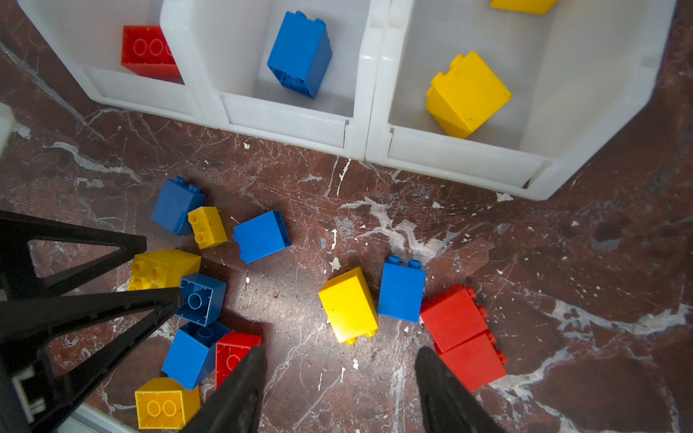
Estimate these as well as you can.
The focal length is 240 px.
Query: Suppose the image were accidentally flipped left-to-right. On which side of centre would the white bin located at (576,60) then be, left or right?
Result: left
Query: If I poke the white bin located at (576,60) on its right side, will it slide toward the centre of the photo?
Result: yes
